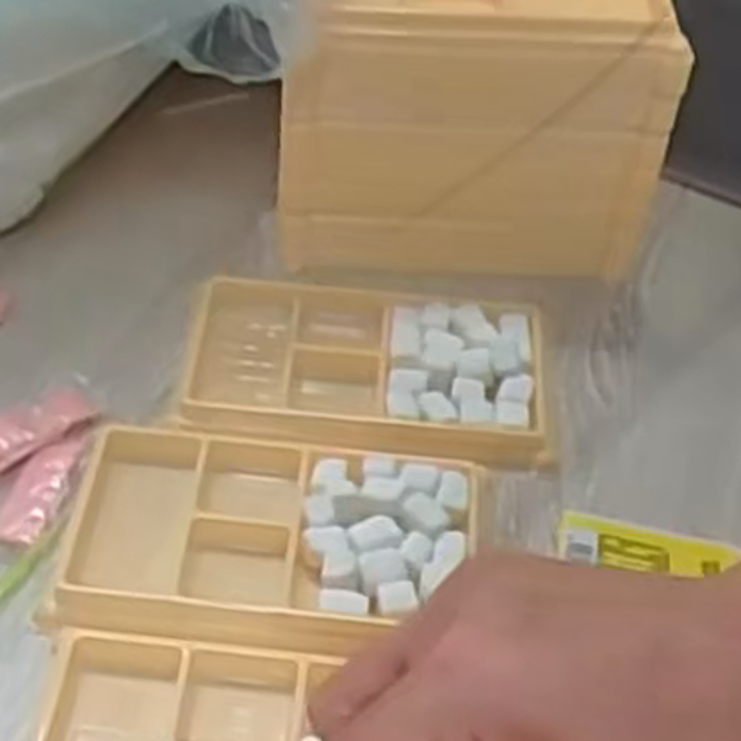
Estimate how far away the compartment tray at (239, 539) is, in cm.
39.4
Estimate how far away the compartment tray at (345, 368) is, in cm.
44.3
